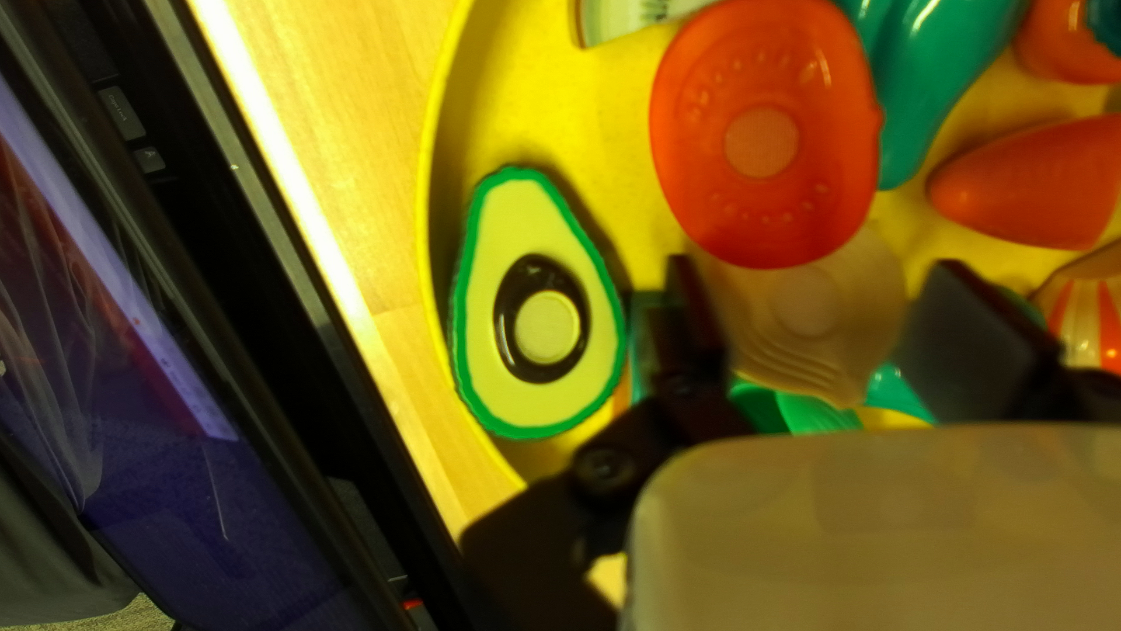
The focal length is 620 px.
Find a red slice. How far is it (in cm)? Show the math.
Location: (765, 110)
Edges: (650, 134), (877, 134)
Apparent size = 877 − 650 = 227 px
Physical size ≈ 4.6 cm
Depth = focal length × physical size / apparent size = 620 × 4.6 / 227 = 12.6 cm
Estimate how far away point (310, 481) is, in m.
0.177
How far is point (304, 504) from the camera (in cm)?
17.9
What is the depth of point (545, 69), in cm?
14.7
